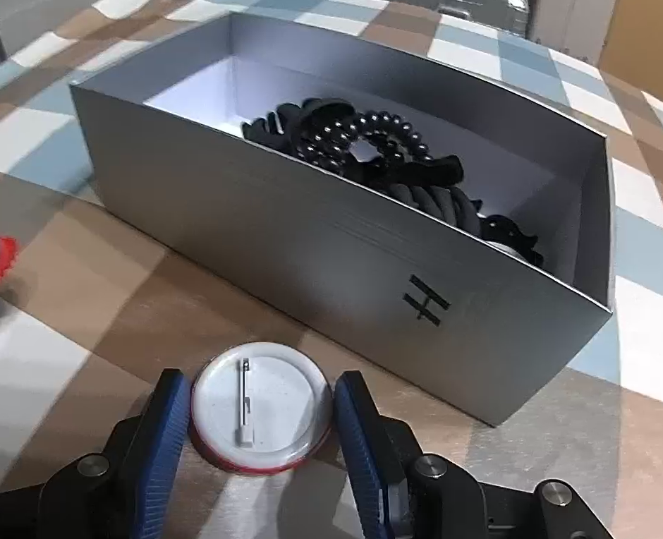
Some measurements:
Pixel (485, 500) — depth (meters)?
It's 0.075 meters away.
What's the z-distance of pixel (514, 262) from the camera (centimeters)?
9.0 centimeters from the camera.
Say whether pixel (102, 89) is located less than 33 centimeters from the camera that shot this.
yep
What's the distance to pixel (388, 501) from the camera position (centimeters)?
Around 7.3 centimeters.
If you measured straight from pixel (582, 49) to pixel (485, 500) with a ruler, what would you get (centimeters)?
Approximately 168.2 centimeters.
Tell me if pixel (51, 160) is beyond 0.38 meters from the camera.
nope
